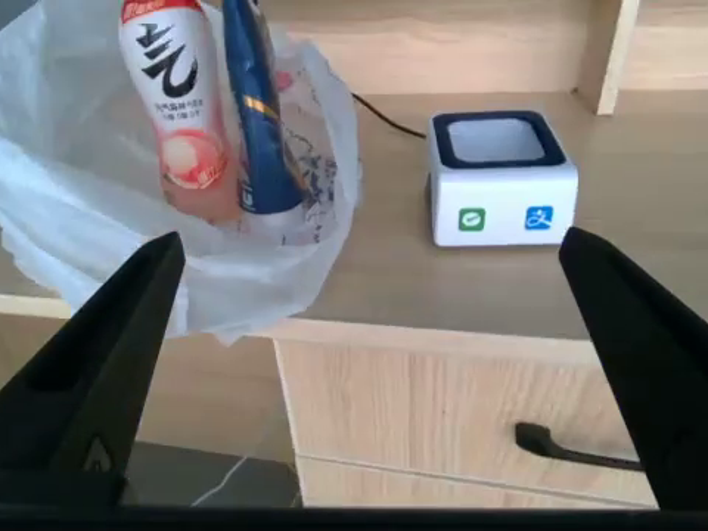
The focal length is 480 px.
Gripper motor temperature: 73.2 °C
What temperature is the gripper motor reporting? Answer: The gripper motor is reporting 73.2 °C.
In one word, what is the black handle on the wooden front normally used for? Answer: Pulling
what depth is the point at (132,375) at
Measure in inches. A rough figure will do. Number only. Answer: 4
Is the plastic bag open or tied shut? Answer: Open
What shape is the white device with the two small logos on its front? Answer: It is a box shape with rounded corners.
How much distance separates the camera from the bag at (62,221)? Measure in inches. A rough figure will do. Number only. Answer: 10
